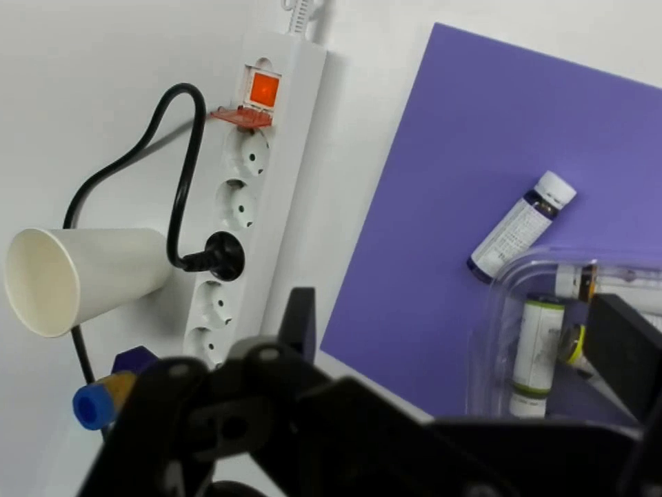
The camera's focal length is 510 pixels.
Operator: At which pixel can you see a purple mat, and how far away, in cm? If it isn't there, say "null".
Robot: column 481, row 139, 33.8 centimeters
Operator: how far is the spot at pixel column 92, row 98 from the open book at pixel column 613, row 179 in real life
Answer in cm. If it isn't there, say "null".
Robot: null
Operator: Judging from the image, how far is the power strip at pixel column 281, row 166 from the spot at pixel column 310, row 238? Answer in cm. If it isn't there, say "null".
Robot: 6.3
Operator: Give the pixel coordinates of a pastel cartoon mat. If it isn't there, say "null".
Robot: null
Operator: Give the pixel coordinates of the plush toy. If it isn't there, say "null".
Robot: null
